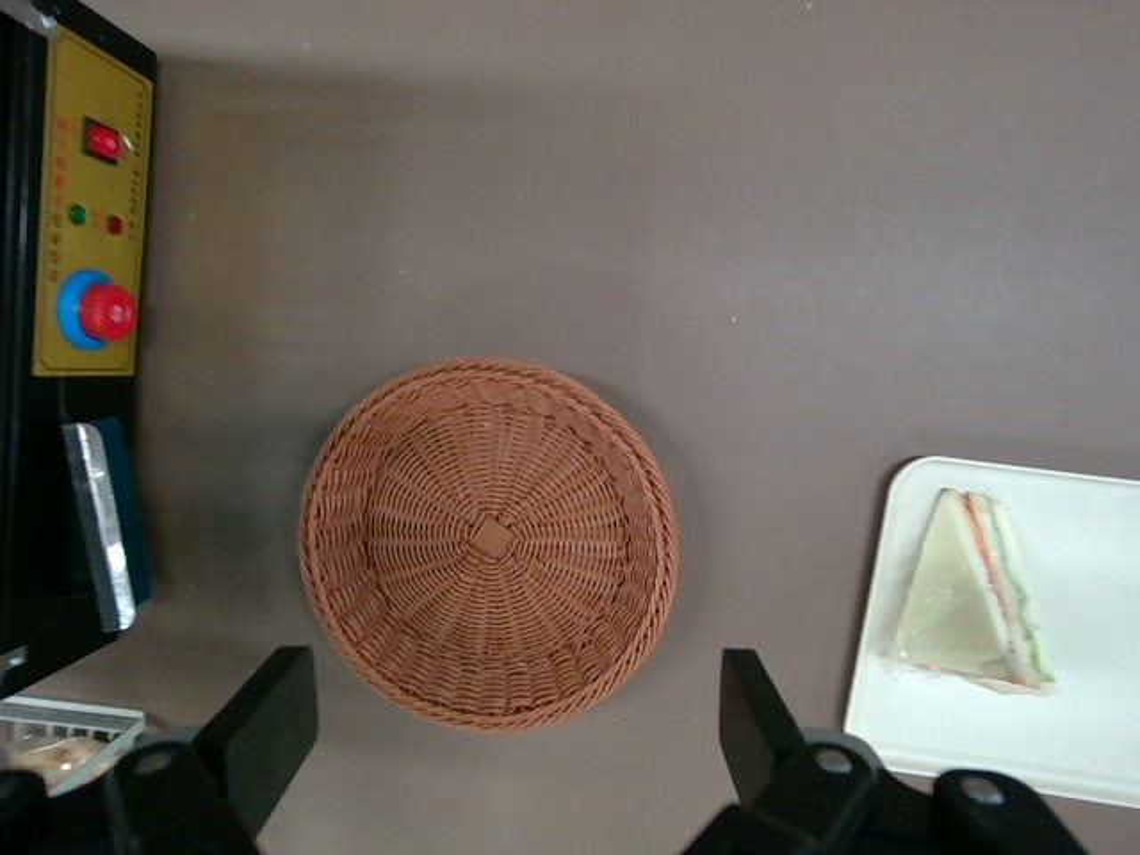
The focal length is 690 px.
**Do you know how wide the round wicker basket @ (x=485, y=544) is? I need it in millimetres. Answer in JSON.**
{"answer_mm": 291}

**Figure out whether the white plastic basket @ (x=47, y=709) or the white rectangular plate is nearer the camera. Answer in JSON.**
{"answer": "white rectangular plate"}

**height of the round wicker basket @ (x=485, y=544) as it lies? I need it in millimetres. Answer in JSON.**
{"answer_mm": 60}

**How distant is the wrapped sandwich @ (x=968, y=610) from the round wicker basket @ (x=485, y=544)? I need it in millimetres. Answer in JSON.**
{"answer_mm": 365}

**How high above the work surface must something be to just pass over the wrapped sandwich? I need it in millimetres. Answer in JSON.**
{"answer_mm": 105}

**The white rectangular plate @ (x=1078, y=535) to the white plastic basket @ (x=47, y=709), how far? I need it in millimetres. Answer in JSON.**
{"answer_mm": 897}

